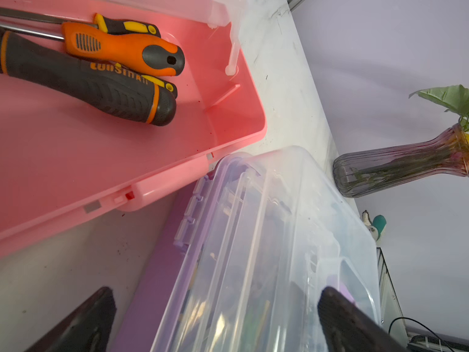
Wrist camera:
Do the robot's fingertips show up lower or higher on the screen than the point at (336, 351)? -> In the image, the robot's fingertips appear higher than the point at (336, 351).
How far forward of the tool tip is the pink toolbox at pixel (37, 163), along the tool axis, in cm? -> The pink toolbox at pixel (37, 163): 6.5 centimeters.
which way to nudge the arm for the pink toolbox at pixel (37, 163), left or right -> Hmm, left.
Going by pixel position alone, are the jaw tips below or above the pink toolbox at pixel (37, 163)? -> The jaw tips appear below the pink toolbox at pixel (37, 163) in the image.
